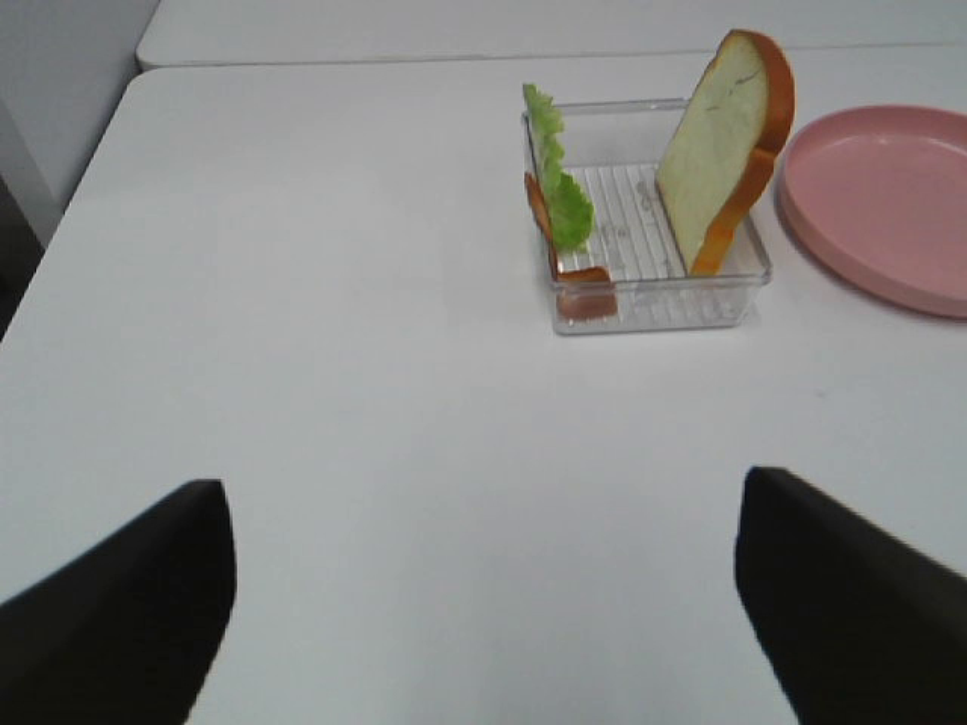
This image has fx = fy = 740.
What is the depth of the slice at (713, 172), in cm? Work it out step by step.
Real span ~ 13.8 cm
Edges: (678, 243), (776, 46)
Span in pixels = sqrt((776 - 678)**2 + (243 - 46)**2) = 220 px
Depth = focal length * real span / span in pixels = 740 * 13.8 / 220 = 46.4 cm
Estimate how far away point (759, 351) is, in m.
0.470
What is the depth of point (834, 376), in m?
0.456
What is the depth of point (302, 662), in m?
0.344
